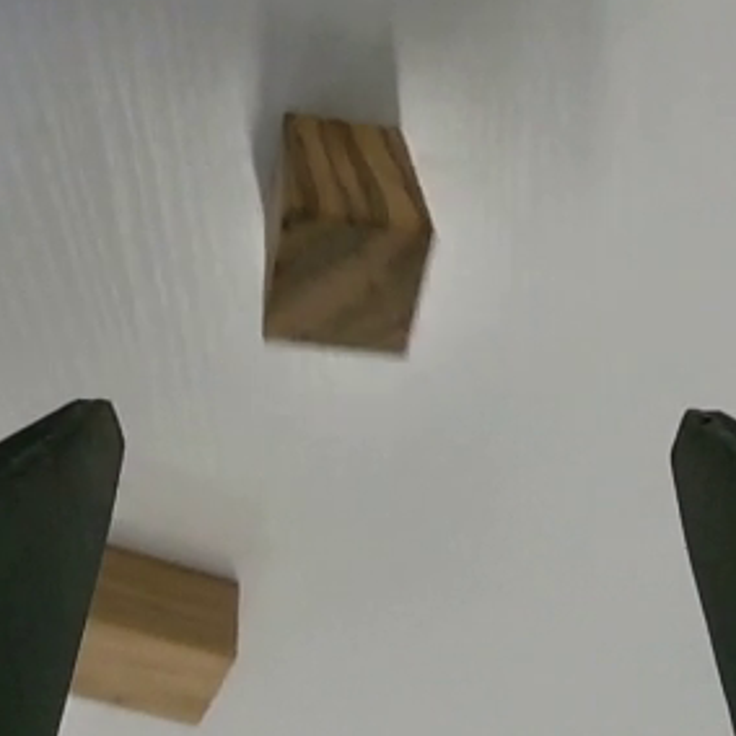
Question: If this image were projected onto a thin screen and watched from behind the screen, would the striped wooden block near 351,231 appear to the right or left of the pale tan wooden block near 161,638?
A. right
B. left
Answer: B

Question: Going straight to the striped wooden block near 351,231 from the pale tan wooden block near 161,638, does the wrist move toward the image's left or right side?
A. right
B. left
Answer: A

